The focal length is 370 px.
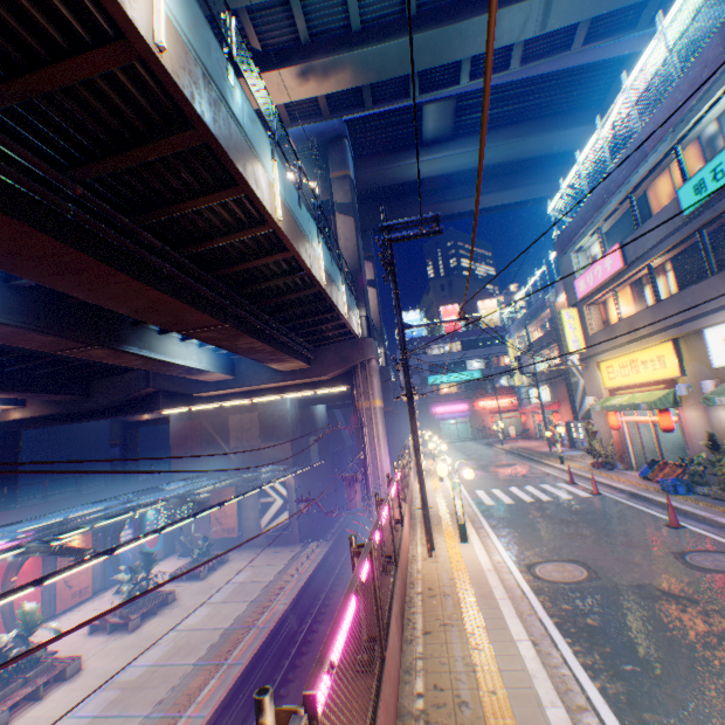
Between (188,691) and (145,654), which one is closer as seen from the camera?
(188,691)

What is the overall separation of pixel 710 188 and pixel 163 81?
14233 millimetres

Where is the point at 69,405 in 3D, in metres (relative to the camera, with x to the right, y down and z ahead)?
(-21.57, 3.14, 27.27)

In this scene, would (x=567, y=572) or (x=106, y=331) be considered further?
(x=106, y=331)

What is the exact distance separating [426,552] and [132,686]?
15.1 metres

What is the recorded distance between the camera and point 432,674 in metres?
5.29

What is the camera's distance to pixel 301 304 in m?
17.6

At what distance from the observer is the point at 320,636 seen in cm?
2014

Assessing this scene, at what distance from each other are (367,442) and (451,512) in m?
10.6

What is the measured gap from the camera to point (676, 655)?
545cm

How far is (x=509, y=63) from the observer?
23758 millimetres

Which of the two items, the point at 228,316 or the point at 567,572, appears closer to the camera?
the point at 567,572

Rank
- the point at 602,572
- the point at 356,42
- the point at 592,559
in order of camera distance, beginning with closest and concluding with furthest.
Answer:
1. the point at 602,572
2. the point at 592,559
3. the point at 356,42

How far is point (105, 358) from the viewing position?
1680 centimetres

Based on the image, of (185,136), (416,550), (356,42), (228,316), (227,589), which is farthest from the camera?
(227,589)

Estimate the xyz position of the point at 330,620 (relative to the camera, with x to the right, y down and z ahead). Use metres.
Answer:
(-1.88, 14.94, 21.76)

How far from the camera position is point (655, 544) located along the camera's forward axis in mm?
9471

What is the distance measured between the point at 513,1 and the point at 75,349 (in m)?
26.1

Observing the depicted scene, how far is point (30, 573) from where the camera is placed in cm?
2197

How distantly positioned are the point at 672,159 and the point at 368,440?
19560 millimetres

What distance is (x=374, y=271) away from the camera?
41022 millimetres

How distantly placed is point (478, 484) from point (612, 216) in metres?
14.2

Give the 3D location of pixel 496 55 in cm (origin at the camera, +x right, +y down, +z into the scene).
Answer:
(819, -1883, 2295)
